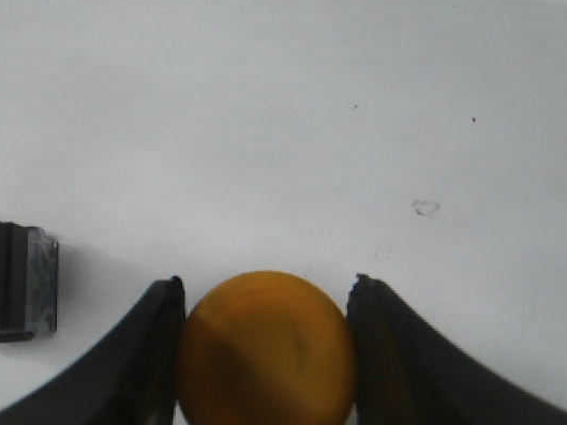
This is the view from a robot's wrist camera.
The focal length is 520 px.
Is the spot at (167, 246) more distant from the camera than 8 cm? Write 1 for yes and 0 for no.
1
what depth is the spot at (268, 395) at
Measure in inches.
Approx. 4.2 in.
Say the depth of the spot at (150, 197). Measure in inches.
Approx. 7.7 in.
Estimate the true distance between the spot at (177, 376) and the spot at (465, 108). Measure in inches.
Approx. 6.0 in.
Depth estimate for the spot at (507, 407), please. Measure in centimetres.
Approx. 7.2 cm.
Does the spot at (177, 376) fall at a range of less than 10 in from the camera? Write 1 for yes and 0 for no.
1
